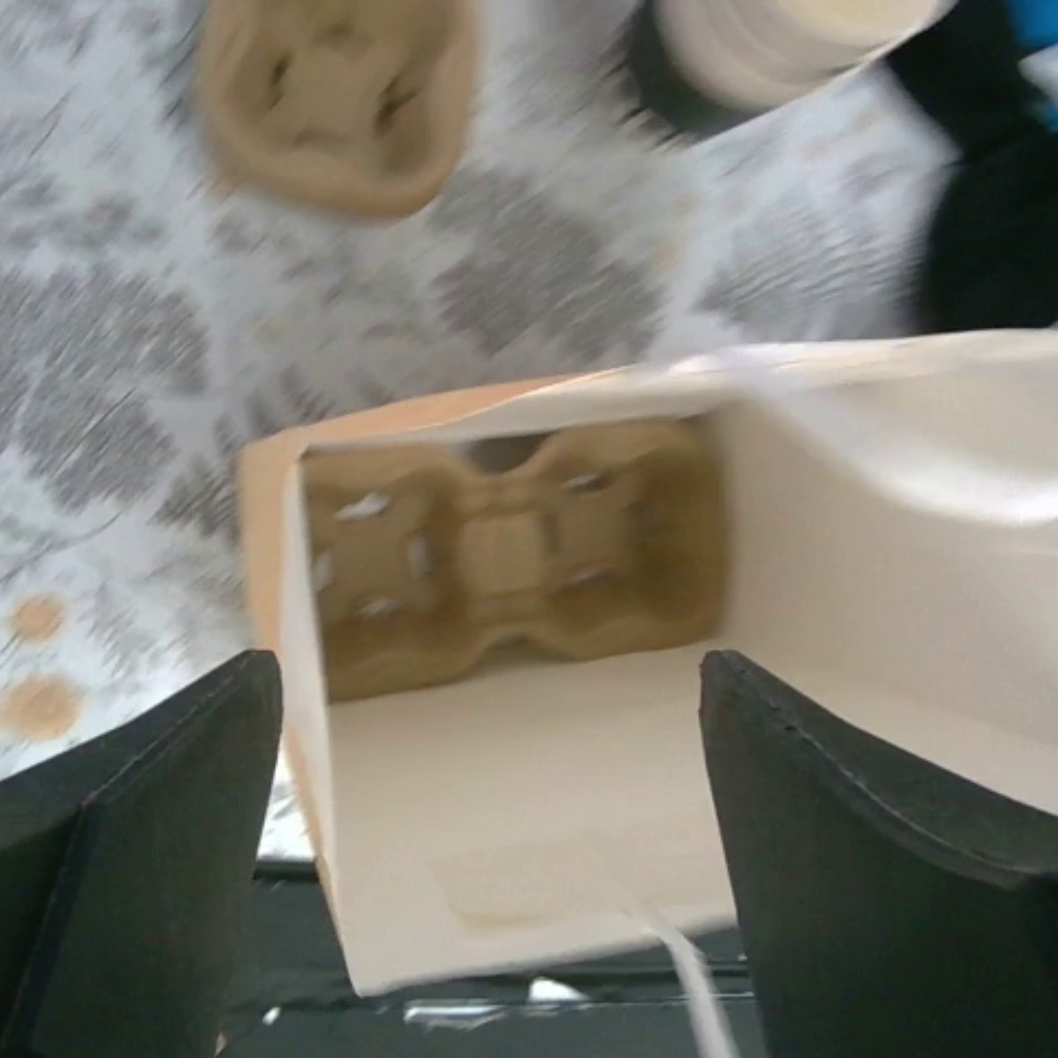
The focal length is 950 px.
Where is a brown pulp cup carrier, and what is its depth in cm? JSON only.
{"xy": [331, 82], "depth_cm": 40.2}
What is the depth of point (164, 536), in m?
0.420
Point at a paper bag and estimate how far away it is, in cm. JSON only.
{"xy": [955, 605], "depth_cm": 30.3}
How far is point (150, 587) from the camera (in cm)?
41.9
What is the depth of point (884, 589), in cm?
33.4
